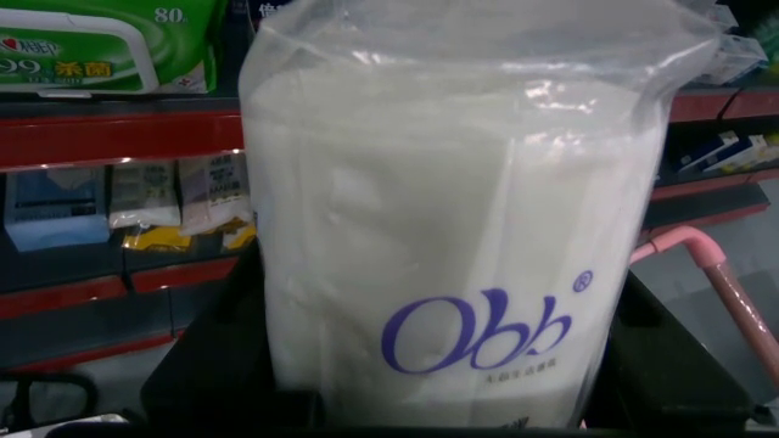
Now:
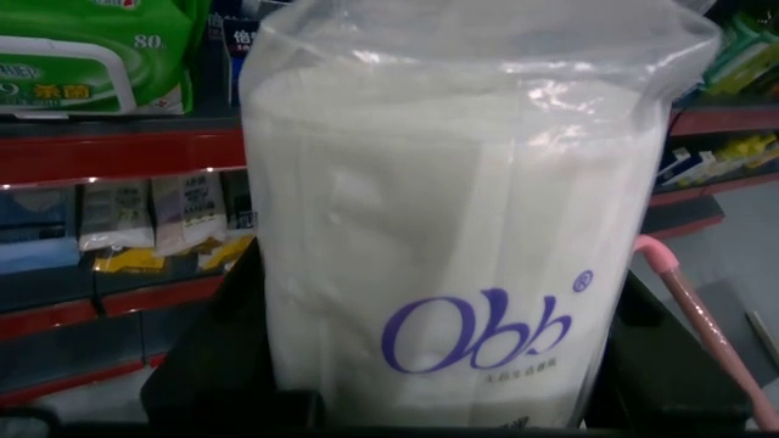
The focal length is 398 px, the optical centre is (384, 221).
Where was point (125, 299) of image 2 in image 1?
[154, 276]
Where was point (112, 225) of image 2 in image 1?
[140, 203]
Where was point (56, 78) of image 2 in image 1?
[76, 55]
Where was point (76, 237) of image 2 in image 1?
[105, 215]
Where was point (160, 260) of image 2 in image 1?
[186, 239]
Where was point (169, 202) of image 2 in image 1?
[195, 181]
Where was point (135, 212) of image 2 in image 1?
[162, 190]
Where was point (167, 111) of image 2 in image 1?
[190, 90]
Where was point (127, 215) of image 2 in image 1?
[154, 194]
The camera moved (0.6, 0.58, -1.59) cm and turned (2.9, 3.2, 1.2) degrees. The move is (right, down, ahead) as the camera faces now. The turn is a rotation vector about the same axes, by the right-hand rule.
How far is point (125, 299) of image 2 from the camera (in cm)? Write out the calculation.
Same point in image 1: (154, 276)
Lens distortion: small
Without the rotation = (154, 276) rotated by (-2.9, -3.2, -1.2) degrees = (123, 304)
Parallax in y = 304 − 299 = 5 px, too small to triangulate
Estimated depth ≈ 63.5 cm
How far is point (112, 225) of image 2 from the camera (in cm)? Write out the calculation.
Same point in image 1: (140, 203)
Lens distortion: small
Without the rotation = (140, 203) rotated by (-2.9, -3.2, -1.2) degrees = (108, 228)
Parallax in x = 108 − 112 = -4 px, too small to triangulate
Estimated depth ≈ 61.7 cm
